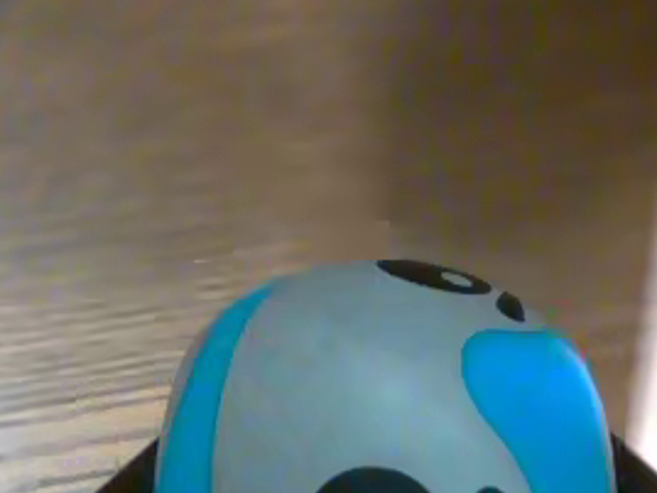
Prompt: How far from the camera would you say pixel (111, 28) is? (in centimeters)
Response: The range from the camera to pixel (111, 28) is 13.6 centimeters.

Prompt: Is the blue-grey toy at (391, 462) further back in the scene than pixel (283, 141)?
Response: no

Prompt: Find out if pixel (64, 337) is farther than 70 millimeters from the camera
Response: yes

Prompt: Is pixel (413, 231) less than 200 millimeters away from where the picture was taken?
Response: yes

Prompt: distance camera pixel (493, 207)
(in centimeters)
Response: In camera coordinates, pixel (493, 207) has a depth of 15.3 centimeters.

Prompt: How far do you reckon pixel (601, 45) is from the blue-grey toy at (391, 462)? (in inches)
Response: The direct distance between pixel (601, 45) and the blue-grey toy at (391, 462) works out to 4.1 inches.

